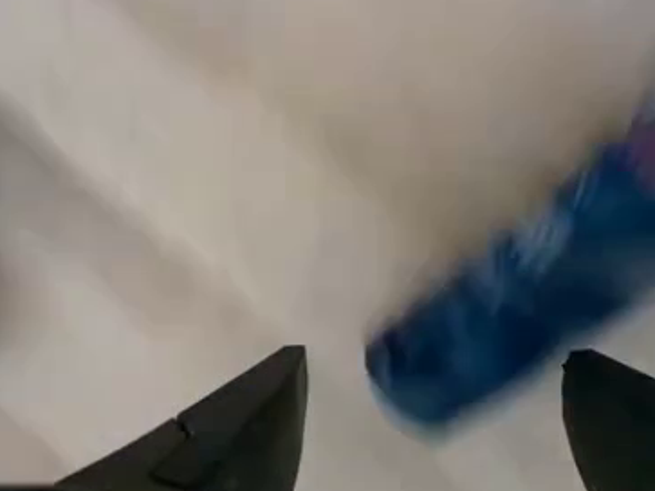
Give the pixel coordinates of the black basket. No black basket in view, so I can't say.
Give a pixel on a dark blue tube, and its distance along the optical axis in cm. (641, 194), 9.3 centimetres
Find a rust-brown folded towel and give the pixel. I can't tell, because I don't see any rust-brown folded towel.
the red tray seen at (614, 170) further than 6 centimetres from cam I can't see the red tray here.
